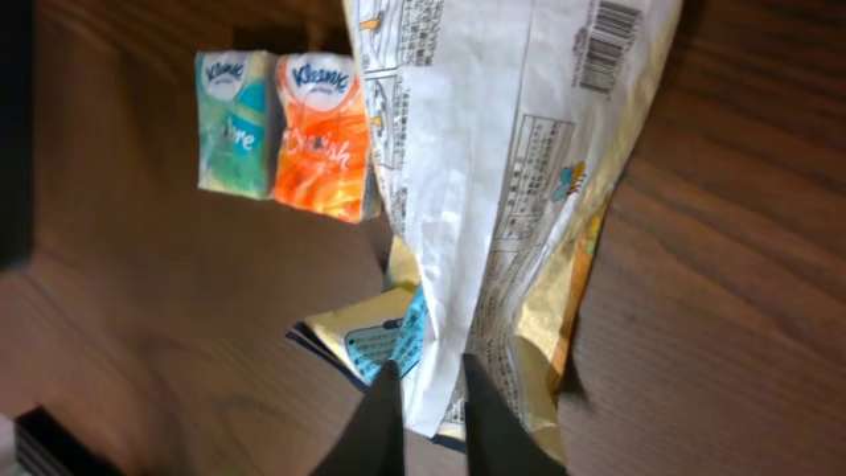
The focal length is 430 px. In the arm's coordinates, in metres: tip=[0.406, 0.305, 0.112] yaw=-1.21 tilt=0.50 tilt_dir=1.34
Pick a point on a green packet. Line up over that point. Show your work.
Green packet: at (239, 107)
Where the gripper would land: (503, 299)
Offset right in the picture ≈ -0.135 m
Offset up in the picture ≈ 0.078 m
Picture right, in the arm's axes = (cos(yaw), sin(yaw)) = (cos(-1.21), sin(-1.21)) = (0.353, -0.936)
Picture up, in the arm's axes = (-sin(yaw), cos(yaw)) = (0.936, 0.353)
Move = offset right × picture right + offset up × picture up = -0.135 × (0.353, -0.936) + 0.078 × (0.936, 0.353) = (0.025, 0.154) m
Target = tip + move = (0.406, 0.305) + (0.025, 0.154) = (0.431, 0.459) m
Length of the move = √(0.025² + 0.154²) = 0.156 m
Lined up before the move (within 0.02 m)? 0.156 ≥ 0.02, so no
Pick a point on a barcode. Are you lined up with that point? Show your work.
Barcode: at (615, 21)
Where the gripper would land: (503, 299)
Offset right in the picture ≈ 0.034 m
Offset up in the picture ≈ 0.092 m
Picture right, in the arm's axes = (cos(yaw), sin(yaw)) = (cos(-1.21), sin(-1.21)) = (0.353, -0.936)
Picture up, in the arm's axes = (-sin(yaw), cos(yaw)) = (0.936, 0.353)
Move = offset right × picture right + offset up × picture up = 0.034 × (0.353, -0.936) + 0.092 × (0.936, 0.353) = (0.098, 0.001) m
Target = tip + move = (0.406, 0.305) + (0.098, 0.001) = (0.504, 0.306) m
Length of the move = √(0.098² + 0.001²) = 0.098 m
Lined up (within 0.02 m)? 0.098 ≥ 0.02, so no
